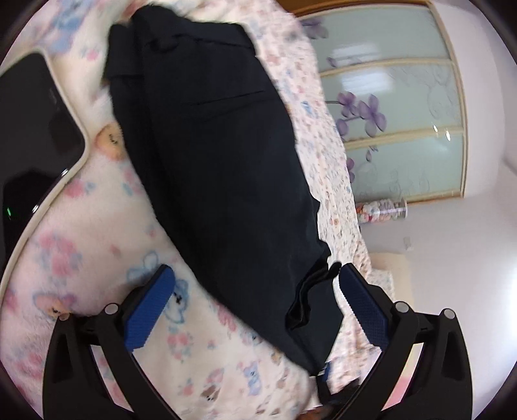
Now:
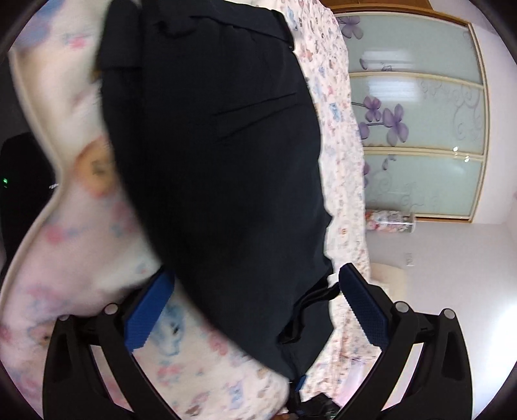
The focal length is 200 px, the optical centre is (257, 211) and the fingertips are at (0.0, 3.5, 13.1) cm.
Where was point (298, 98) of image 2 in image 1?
[265, 94]
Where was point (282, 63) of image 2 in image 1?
[247, 66]
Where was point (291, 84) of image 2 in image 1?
[258, 83]
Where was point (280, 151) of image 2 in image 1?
[254, 135]
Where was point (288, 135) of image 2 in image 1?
[260, 123]
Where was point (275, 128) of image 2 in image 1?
[248, 117]
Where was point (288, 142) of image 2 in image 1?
[260, 129]
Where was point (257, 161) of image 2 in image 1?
[236, 143]
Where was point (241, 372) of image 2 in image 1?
[254, 353]
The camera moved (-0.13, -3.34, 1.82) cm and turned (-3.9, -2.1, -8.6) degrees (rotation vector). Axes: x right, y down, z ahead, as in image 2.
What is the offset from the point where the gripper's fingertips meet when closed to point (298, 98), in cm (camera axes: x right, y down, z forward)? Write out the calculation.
In image 1: (265, 94)
Lens distortion: too large to triangulate
Estimated depth ≈ 15.9 cm
Right of the camera ≈ 3.7 cm
Down from the camera ≈ -10.4 cm
Offset = (right, down, depth) - fingertips = (3.7, -10.4, 15.9) - (0.0, 3.5, 13.1) = (3.7, -13.9, 2.8) cm
Would closing now pinch that exact spot? no
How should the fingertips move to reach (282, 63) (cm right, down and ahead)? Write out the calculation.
In image 1: (247, 66)
Lens distortion: too large to triangulate
Estimated depth ≈ 12.8 cm
Right of the camera ≈ 2.0 cm
Down from the camera ≈ -12.0 cm
Offset = (right, down, depth) - fingertips = (2.0, -12.0, 12.8) - (0.0, 3.5, 13.1) = (2.0, -15.5, -0.3) cm
Would closing now pinch that exact spot? no
